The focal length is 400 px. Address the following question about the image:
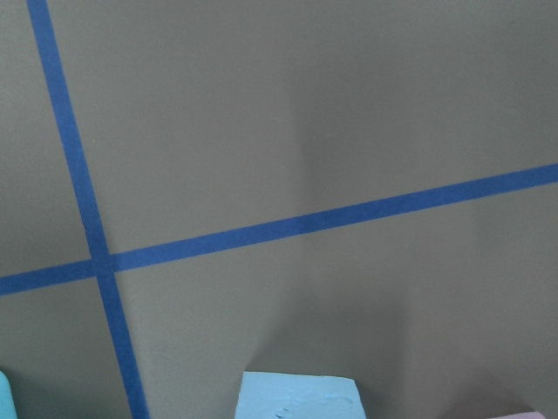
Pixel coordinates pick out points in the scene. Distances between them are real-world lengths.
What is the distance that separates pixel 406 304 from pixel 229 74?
15.6cm

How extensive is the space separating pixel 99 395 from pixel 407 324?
0.177 metres

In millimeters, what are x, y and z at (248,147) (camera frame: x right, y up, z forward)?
(-16, 34, 214)

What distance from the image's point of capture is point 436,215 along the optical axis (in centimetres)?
21.9

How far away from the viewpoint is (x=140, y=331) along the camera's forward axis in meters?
0.224

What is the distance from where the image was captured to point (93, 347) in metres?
0.224

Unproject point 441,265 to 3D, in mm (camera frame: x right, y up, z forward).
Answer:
(89, -30, 222)

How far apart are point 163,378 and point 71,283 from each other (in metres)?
0.073

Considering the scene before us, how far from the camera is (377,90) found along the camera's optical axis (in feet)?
0.696

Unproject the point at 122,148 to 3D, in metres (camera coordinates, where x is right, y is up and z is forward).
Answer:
(-0.083, 0.033, 0.214)

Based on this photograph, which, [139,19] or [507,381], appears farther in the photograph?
[507,381]

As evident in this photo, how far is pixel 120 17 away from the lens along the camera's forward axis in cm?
20.7

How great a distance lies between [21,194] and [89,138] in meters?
0.048

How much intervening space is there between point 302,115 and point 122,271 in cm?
12.8

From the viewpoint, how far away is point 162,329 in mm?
224

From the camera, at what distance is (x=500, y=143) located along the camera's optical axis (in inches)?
8.49

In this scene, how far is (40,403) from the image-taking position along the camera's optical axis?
0.745ft

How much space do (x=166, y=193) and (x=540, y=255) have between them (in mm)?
207

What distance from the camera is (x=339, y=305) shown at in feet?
0.733
